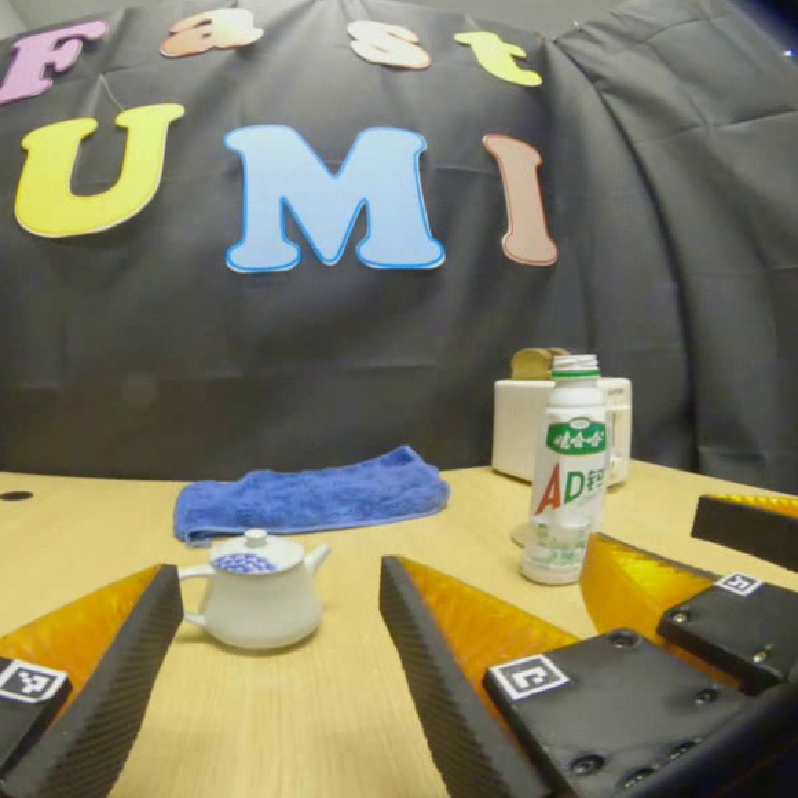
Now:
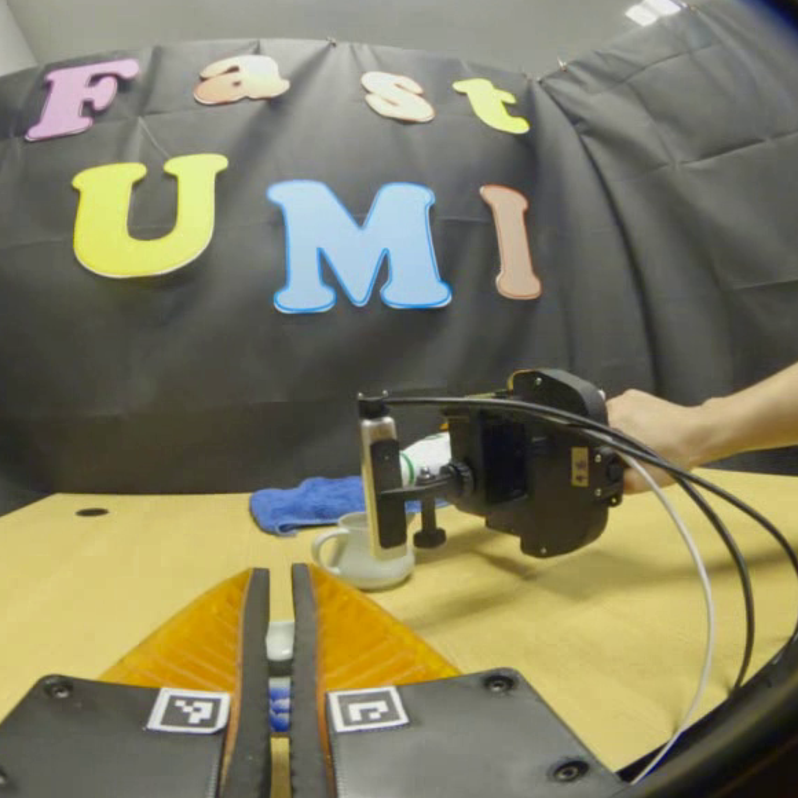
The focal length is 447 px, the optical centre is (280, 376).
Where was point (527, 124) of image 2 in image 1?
[540, 78]
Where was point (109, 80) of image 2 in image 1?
[74, 42]
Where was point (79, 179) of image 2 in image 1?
[28, 139]
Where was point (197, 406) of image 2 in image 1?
[136, 381]
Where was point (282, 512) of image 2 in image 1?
[200, 515]
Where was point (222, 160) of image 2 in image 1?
[178, 109]
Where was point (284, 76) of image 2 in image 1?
[258, 25]
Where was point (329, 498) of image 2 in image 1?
[266, 500]
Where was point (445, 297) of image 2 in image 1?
[436, 257]
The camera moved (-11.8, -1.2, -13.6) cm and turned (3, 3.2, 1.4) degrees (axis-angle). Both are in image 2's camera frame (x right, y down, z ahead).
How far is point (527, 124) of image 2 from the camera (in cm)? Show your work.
Match in image 1: (540, 78)
Lens distortion: too large to triangulate
Depth ~ 93.7 cm
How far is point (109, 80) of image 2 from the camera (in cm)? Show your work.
Match in image 1: (74, 42)
Lens distortion: too large to triangulate
Depth ~ 84.1 cm
